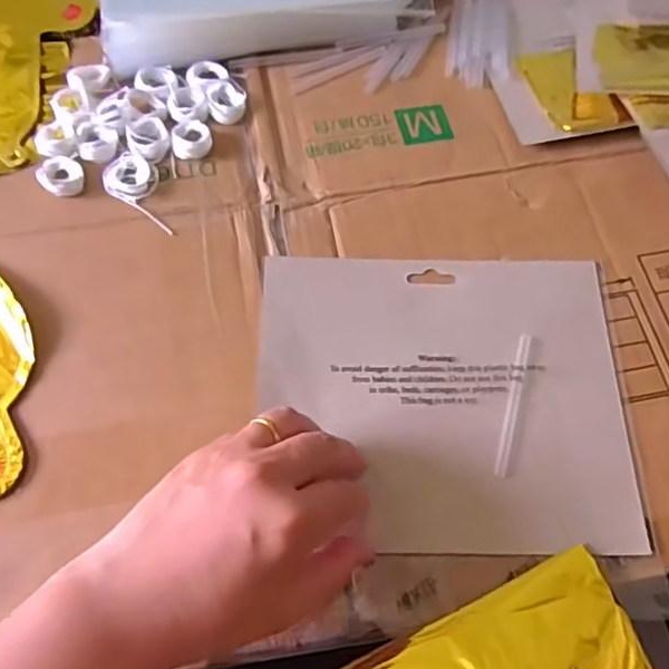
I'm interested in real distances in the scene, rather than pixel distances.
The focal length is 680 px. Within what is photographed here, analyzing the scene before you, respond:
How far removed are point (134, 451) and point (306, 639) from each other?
0.412 feet

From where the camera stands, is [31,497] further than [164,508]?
Yes

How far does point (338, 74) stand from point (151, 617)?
37.1 centimetres

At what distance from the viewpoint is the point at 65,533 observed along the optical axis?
1.092ft

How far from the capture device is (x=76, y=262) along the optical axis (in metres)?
0.396

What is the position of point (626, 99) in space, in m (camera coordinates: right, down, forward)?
(0.186, -0.150, 0.429)

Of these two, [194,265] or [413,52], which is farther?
[413,52]

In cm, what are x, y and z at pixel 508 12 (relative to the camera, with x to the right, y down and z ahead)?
(13.0, -24.0, 50.1)

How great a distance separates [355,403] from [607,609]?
15.1 cm

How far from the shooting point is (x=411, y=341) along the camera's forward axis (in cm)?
37.6

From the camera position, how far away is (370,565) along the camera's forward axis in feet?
1.079

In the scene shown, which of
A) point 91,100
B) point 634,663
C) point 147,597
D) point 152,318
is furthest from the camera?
point 91,100

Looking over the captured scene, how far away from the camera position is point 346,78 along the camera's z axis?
470 mm

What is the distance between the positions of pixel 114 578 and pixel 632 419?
265 millimetres

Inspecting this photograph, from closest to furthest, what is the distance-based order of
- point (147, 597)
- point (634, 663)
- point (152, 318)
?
point (147, 597), point (634, 663), point (152, 318)

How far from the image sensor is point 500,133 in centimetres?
44.1

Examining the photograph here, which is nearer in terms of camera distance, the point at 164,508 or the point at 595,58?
the point at 164,508

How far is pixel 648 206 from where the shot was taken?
1.365 ft

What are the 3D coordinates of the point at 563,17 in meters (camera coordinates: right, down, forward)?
(0.169, -0.235, 0.496)

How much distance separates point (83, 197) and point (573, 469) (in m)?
0.329

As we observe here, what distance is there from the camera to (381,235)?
0.409 metres

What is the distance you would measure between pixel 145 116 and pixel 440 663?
1.203ft

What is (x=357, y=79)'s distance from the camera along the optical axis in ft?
1.539
